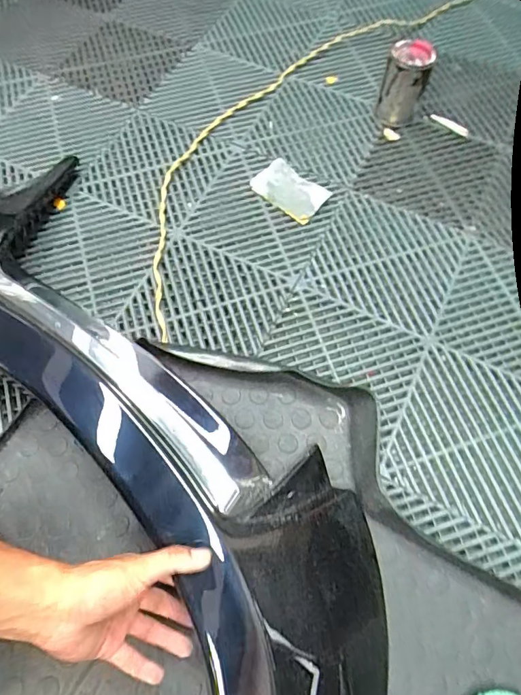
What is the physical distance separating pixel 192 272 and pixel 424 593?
0.50 metres

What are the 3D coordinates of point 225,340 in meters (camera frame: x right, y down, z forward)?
(-0.048, -0.010, 0.633)

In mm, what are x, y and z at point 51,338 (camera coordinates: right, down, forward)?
(-230, -9, 506)

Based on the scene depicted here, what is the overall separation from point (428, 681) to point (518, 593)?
0.423ft

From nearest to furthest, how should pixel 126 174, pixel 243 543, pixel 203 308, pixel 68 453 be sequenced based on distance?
pixel 243 543, pixel 68 453, pixel 203 308, pixel 126 174

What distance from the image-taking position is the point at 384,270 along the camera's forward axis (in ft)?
2.20

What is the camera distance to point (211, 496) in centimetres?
46.0

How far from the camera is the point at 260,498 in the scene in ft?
1.56

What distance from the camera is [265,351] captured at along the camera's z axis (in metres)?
0.61

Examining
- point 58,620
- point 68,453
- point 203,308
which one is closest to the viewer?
point 58,620

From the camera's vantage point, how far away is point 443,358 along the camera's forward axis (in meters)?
0.61

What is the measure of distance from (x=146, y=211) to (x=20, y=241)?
0.19 metres

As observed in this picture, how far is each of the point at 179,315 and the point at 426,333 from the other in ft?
1.11

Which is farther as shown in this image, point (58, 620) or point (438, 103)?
point (438, 103)

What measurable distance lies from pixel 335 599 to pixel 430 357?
0.32 meters

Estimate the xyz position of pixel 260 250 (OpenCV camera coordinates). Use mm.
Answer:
(1, -144, 683)

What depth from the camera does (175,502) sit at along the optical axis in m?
0.44

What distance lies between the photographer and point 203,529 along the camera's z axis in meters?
0.44

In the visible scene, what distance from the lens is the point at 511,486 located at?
1.794 feet

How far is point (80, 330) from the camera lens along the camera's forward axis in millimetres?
526

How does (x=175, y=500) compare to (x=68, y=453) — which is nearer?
(x=175, y=500)

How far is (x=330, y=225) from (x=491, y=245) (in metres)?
0.24

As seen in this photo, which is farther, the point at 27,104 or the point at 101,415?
the point at 27,104
